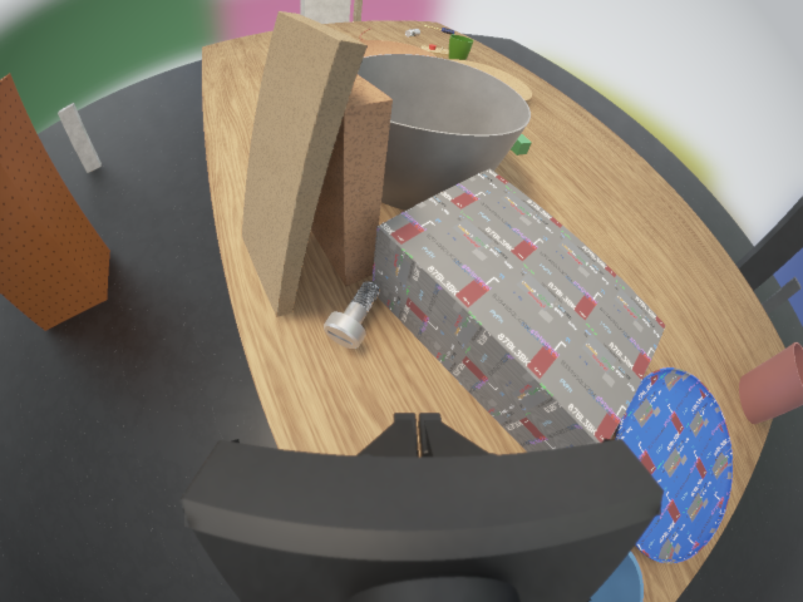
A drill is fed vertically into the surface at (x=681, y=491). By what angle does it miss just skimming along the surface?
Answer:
Approximately 90 degrees.
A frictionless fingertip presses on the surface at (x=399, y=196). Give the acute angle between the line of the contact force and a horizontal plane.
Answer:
Approximately 13 degrees.
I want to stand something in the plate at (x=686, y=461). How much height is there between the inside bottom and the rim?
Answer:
Approximately 0.015 m.
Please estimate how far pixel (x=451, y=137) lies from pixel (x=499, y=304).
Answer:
Approximately 0.171 m.
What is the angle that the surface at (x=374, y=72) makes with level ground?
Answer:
Approximately 79 degrees.
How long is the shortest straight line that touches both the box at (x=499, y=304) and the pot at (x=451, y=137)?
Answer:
Approximately 0.014 m.
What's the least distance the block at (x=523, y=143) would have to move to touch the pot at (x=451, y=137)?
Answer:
Approximately 0.094 m.
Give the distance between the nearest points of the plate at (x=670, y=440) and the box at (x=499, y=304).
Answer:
Approximately 0.038 m.
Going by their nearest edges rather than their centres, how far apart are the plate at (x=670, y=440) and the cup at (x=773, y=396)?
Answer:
Approximately 0.103 m.
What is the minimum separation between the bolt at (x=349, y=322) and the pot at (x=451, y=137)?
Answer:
Approximately 0.128 m.
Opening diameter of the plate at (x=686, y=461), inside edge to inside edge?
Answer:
Approximately 0.240 m.
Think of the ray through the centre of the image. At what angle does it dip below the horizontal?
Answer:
Approximately 58 degrees.
